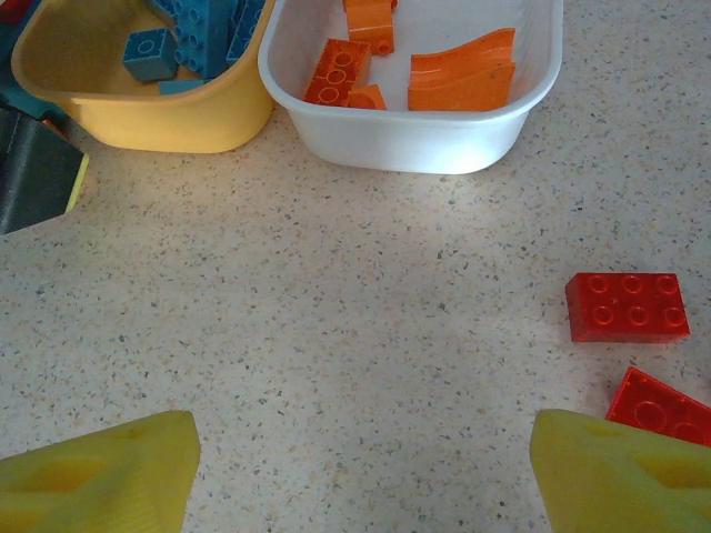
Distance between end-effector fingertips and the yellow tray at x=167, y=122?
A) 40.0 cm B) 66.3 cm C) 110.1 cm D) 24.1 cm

D

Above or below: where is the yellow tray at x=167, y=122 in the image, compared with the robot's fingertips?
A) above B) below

A

